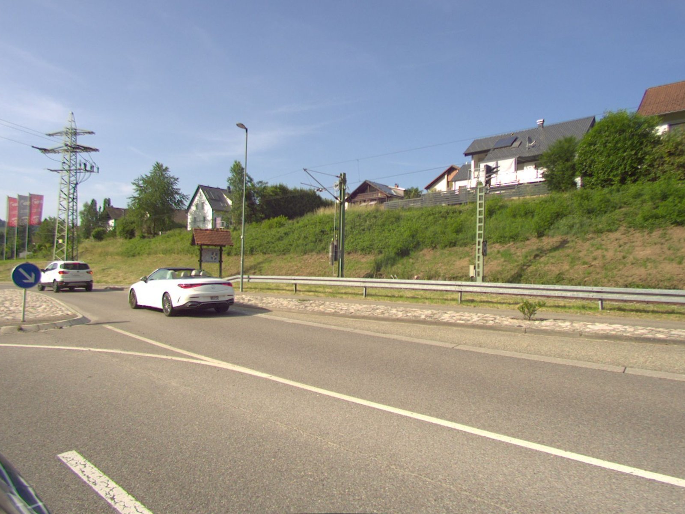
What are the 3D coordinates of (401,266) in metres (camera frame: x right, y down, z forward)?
(4.22, 0.66, 30.32)

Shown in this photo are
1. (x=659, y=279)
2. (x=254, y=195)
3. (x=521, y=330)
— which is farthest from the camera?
(x=254, y=195)

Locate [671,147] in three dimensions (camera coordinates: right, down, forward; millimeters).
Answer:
(19158, -6215, 25018)

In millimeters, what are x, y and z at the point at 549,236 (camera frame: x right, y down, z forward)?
(12520, -1208, 25870)

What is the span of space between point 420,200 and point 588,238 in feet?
55.9

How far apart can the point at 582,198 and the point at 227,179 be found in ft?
157

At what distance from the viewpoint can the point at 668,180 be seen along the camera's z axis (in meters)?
23.1

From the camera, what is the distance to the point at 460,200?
36.3 meters

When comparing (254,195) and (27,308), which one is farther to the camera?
(254,195)

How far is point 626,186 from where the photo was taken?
26.1 meters

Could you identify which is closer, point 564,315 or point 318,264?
point 564,315

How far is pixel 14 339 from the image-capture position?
8.40 meters

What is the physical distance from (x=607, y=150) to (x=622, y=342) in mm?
23649

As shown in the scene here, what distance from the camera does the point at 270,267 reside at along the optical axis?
135ft

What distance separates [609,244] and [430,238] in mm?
12112

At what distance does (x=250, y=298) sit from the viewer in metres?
11.7

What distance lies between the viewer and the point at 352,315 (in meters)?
11.4

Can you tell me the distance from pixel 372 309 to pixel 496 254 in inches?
663

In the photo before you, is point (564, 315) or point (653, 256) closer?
point (564, 315)

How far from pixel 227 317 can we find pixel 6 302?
8.64 metres

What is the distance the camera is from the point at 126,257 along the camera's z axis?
237 ft

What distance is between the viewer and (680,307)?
11.5 metres

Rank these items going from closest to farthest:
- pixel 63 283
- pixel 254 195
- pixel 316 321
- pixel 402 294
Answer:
pixel 316 321, pixel 402 294, pixel 63 283, pixel 254 195
